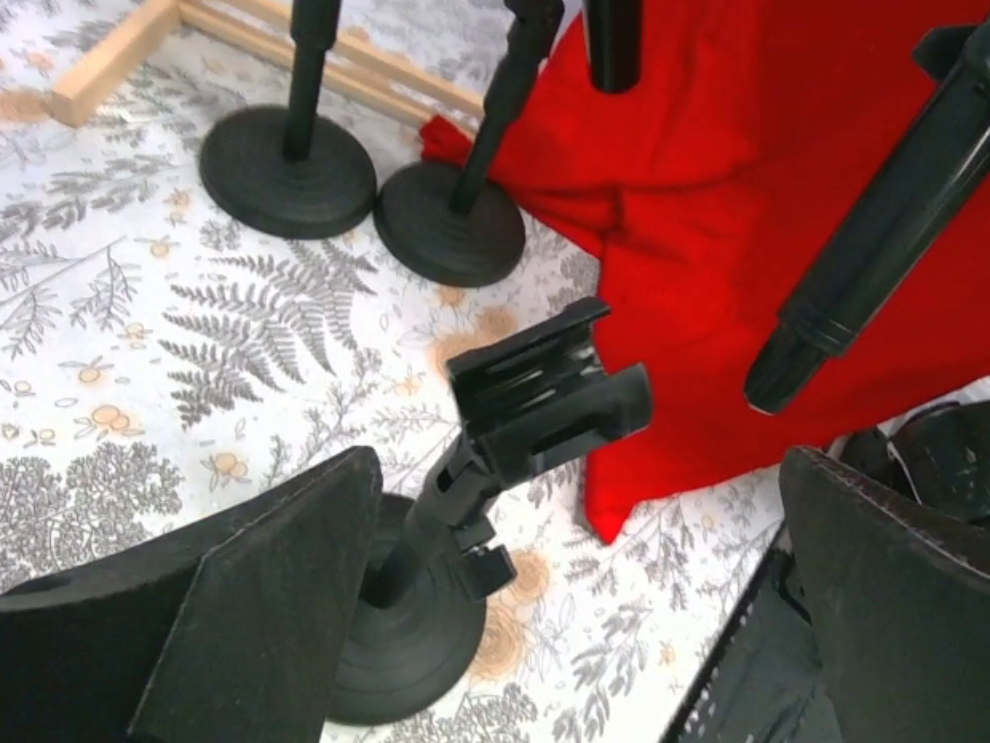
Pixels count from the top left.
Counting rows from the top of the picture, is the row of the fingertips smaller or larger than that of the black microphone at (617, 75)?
larger
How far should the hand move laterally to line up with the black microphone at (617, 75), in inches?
0.5 to the right
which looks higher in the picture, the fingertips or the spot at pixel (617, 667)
the fingertips
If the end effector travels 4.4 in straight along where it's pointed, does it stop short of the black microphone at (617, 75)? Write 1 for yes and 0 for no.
1
